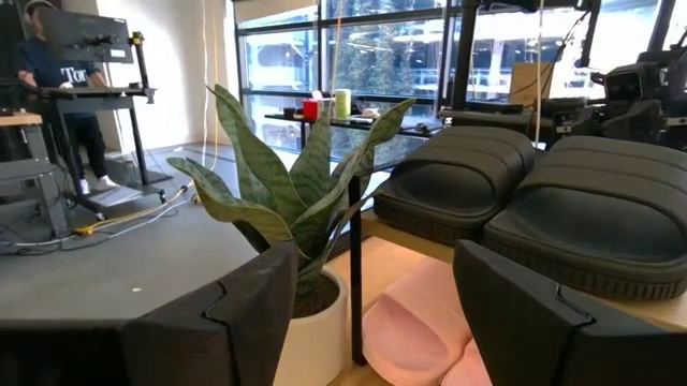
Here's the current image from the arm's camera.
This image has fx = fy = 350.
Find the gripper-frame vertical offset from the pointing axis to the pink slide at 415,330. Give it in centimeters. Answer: 18.1 centimeters down
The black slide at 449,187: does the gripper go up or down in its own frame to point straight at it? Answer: Down
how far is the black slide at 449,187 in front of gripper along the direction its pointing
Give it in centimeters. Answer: 13.9 centimeters
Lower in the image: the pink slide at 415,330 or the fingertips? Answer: The pink slide at 415,330
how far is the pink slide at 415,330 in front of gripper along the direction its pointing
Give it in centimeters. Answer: 17.4 centimeters
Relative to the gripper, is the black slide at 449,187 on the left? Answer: No
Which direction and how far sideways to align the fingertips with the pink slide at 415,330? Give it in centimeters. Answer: 5.6 centimeters to the right
